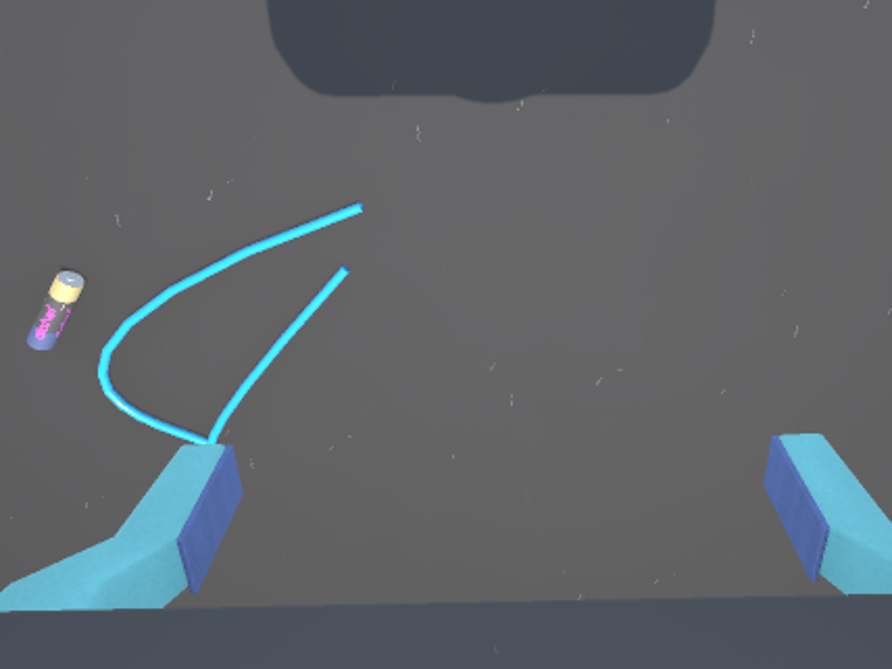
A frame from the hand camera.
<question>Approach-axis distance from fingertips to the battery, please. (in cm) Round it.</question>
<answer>About 24 centimeters.</answer>
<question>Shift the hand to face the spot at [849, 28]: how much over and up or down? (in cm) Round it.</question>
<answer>17 centimeters to the right, 5 centimeters up.</answer>
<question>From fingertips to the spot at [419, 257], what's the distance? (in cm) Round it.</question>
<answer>About 27 centimeters.</answer>
